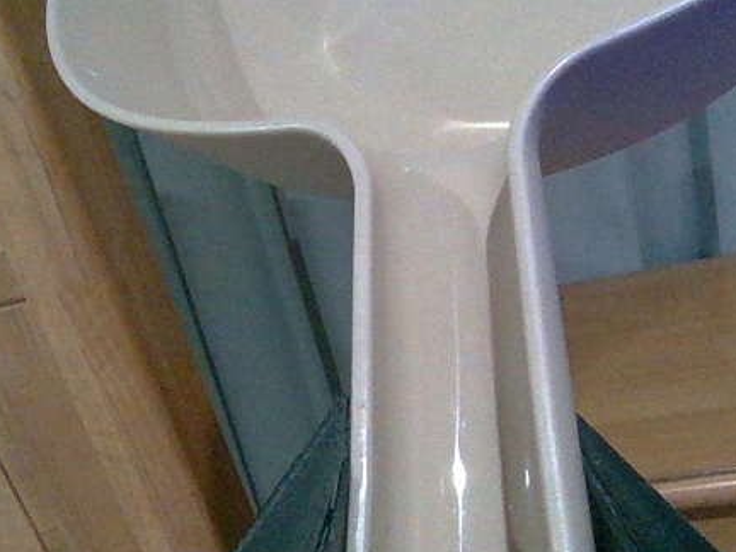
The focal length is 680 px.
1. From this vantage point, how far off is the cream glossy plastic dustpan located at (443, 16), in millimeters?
198 mm
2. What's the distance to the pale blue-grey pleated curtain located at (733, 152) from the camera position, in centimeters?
76.6 cm
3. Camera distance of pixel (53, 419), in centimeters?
46.6 cm
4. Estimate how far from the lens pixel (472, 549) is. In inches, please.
3.3 in
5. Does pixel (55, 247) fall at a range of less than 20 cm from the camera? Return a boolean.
False
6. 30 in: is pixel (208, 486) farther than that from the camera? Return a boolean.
False
